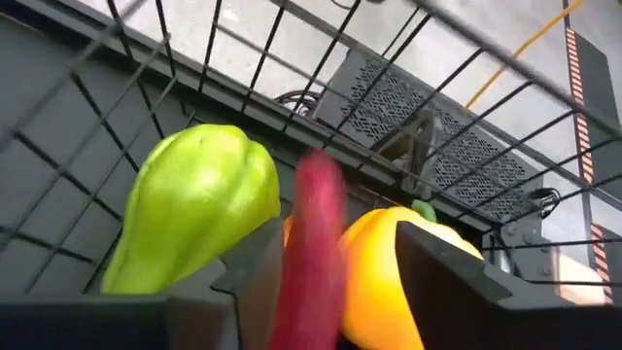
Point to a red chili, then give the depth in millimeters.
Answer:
[313, 248], 117 millimeters

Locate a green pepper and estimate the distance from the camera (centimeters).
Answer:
(194,209), 13.2 centimeters

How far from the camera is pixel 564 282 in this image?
242 mm

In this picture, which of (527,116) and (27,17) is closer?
(27,17)

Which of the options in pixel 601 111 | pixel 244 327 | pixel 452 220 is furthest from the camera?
pixel 601 111

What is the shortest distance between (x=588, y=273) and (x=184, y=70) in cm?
37.4

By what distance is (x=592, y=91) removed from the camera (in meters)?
2.375

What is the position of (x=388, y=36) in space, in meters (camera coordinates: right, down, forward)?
(0.395, -0.739, 1.664)

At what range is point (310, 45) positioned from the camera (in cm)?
142.1

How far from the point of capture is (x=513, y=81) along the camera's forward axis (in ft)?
6.570

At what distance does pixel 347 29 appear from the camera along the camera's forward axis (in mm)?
1557

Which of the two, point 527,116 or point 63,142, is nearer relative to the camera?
point 63,142

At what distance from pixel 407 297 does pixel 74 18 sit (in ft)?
0.752

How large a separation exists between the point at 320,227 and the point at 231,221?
4.4cm

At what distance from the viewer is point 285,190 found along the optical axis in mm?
214

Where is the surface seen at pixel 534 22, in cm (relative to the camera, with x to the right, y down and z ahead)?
(169.6, -118.1, 240.7)

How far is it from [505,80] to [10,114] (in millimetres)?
2338

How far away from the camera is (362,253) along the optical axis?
0.495ft

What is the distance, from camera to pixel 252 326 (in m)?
0.070
